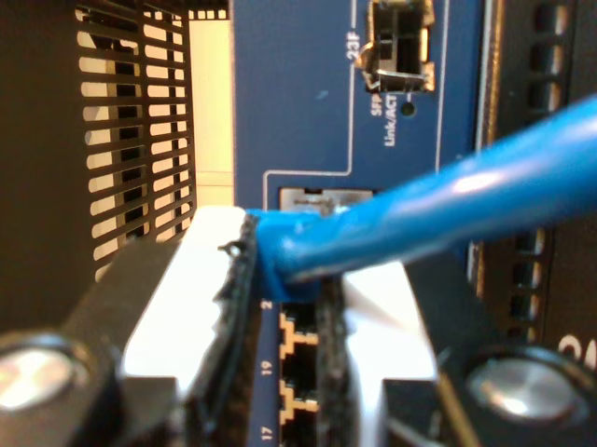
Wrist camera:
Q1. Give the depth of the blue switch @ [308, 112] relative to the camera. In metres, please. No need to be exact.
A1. 0.11 metres

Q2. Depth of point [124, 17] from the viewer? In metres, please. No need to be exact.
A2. 0.42 metres

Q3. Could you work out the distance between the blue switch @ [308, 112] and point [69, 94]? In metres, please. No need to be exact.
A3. 0.29 metres

